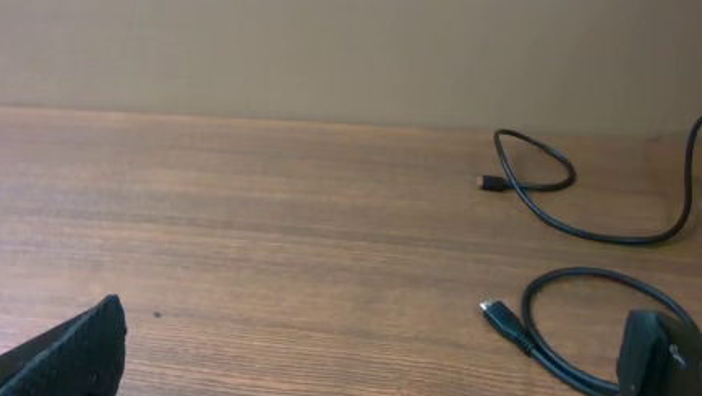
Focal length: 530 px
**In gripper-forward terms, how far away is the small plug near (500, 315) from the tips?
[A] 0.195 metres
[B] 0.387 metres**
[A] 0.195 metres

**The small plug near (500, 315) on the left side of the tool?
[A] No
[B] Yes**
[A] No

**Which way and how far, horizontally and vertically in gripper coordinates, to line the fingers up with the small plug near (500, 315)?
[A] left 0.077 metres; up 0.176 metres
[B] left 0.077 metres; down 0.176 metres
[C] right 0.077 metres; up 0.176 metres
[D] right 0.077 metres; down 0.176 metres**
[D] right 0.077 metres; down 0.176 metres

